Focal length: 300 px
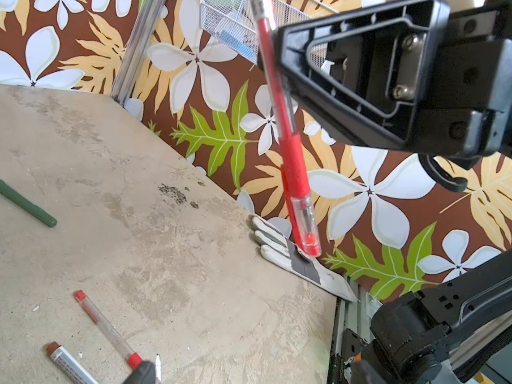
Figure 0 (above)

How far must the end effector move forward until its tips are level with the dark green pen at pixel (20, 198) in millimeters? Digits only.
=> 256
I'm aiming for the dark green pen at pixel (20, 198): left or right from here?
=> left
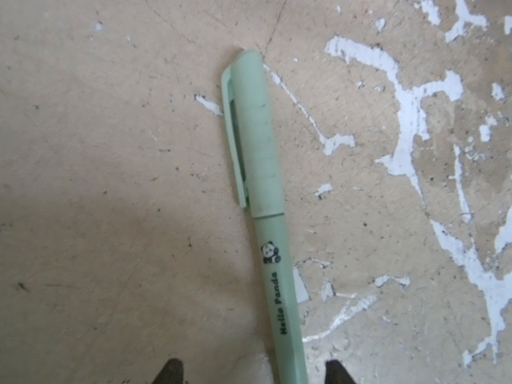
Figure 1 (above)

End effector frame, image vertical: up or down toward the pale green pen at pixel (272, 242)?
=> up
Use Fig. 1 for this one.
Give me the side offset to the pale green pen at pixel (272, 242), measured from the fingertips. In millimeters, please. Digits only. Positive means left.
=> -7
